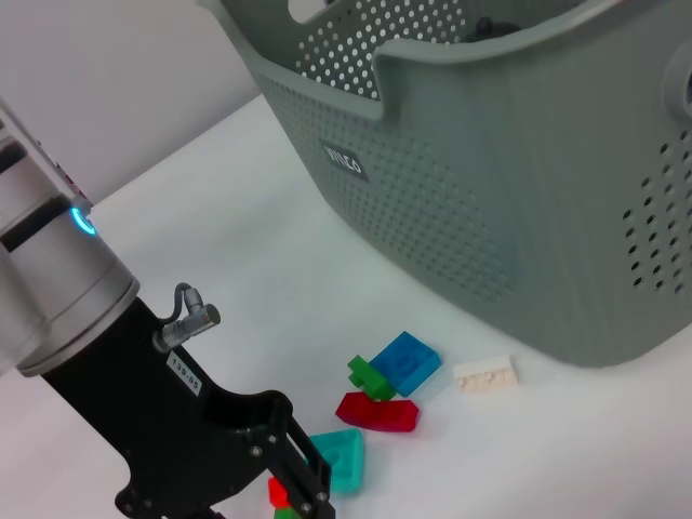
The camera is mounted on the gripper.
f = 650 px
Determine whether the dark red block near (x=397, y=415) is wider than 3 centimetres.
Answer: No.
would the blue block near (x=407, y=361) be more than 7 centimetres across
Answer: No.
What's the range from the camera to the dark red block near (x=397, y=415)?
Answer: 36 centimetres.
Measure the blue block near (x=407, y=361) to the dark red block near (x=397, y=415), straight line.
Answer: 4 centimetres.
